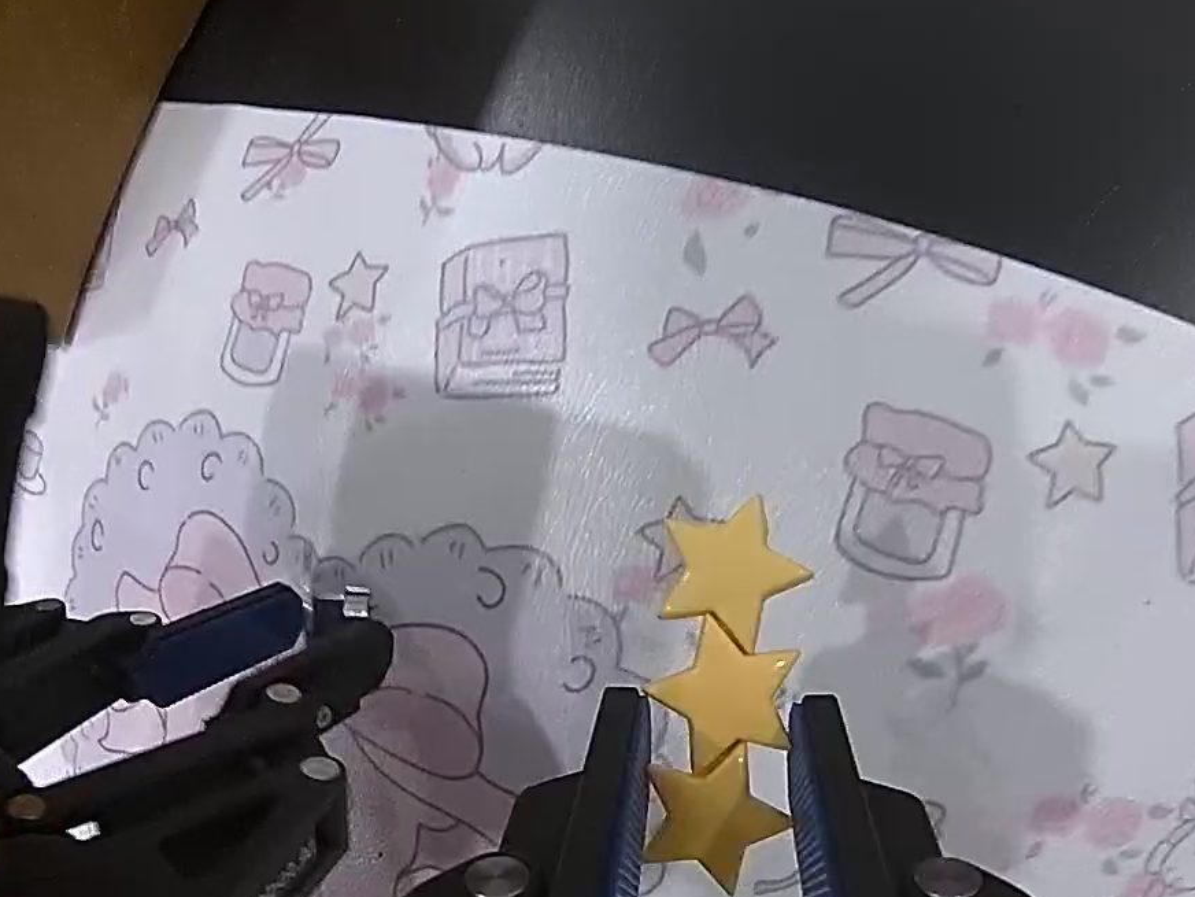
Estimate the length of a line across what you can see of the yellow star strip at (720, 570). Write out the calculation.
True span ≈ 2.0 cm
Edges: (684, 616), (765, 516)
Span in the image = √((765 − 684)² + (616 − 516)²) = 129 px
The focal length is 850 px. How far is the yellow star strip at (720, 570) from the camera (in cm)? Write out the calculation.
Distance from the camera = focal length × true span ÷ span in the image = 850 × 2.0 ÷ 129 = 13.2 cm
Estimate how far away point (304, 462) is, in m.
0.219
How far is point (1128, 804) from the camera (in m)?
0.174
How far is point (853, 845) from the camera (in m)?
0.088
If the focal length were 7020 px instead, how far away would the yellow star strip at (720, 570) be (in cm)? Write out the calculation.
Distance from the camera = focal length × true span ÷ span in the image = 7020 × 2.0 ÷ 129 = 108.8 cm
